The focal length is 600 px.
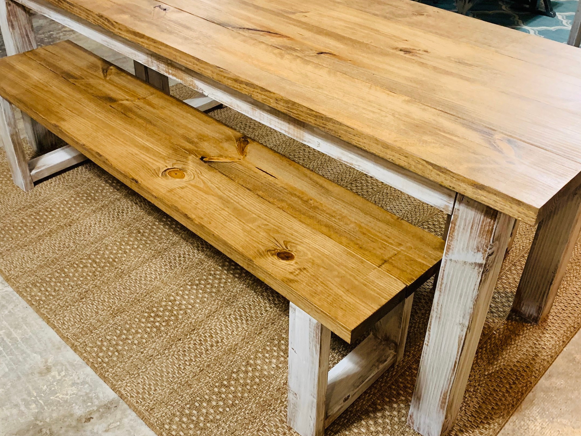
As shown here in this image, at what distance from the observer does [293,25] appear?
1611mm

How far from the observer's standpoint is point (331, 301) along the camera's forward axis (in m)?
1.20

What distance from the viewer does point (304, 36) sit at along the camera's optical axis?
1.55m

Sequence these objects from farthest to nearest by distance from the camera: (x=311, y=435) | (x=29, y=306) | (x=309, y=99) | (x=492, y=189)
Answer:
(x=29, y=306), (x=311, y=435), (x=309, y=99), (x=492, y=189)

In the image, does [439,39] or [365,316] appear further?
[439,39]

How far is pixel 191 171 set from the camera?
5.22 feet

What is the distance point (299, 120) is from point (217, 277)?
82cm

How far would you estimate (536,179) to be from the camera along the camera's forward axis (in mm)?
1035

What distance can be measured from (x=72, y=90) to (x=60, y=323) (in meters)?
0.77

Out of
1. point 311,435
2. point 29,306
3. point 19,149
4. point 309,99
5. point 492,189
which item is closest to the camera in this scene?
point 492,189

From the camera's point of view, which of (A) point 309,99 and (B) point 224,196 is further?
(B) point 224,196

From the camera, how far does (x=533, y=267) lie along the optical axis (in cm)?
177

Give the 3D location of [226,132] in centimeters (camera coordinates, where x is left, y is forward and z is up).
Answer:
(19, 179, 26)

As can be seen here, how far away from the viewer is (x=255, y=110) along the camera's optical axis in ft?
4.79

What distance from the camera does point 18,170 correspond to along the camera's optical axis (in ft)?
7.58

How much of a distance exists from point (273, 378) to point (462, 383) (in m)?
0.52

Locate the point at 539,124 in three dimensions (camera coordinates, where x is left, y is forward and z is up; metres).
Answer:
(-0.50, 1.19, 0.19)

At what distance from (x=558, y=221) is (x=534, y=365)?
43 cm

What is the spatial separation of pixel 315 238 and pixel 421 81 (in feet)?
1.40

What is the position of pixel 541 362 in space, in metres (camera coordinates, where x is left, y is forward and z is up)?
(-0.72, 1.74, -0.41)

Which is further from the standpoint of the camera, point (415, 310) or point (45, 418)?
point (415, 310)

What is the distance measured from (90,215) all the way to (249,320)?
31.9 inches

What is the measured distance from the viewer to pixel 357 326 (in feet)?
3.74
